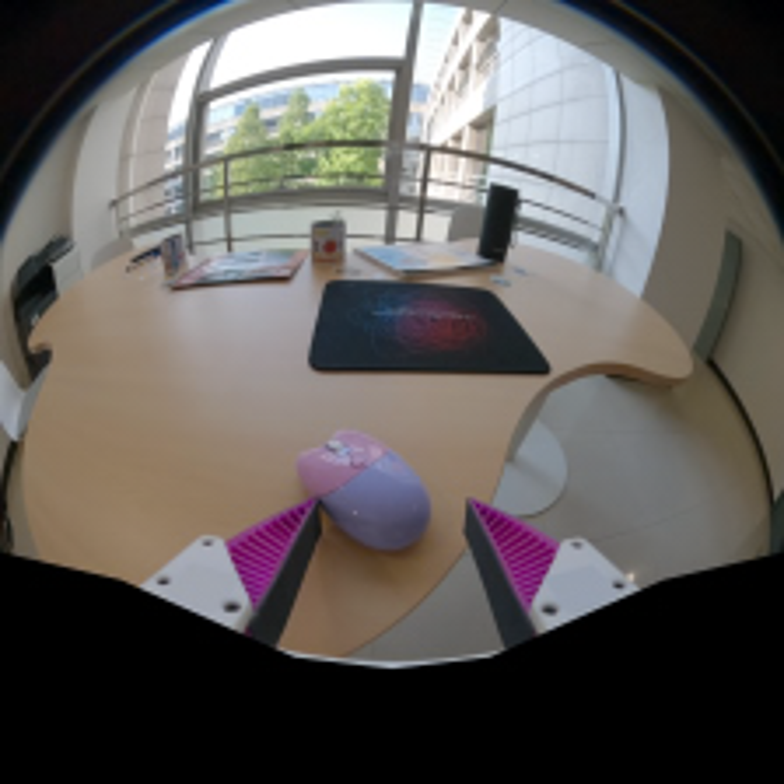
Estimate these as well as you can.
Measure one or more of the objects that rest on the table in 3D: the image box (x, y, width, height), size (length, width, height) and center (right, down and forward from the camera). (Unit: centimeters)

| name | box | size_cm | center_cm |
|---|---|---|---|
| pink and purple mouse | [298, 430, 132, 120] | [8.7, 5.7, 4.0] | [-1.8, 6.6, 19.1] |

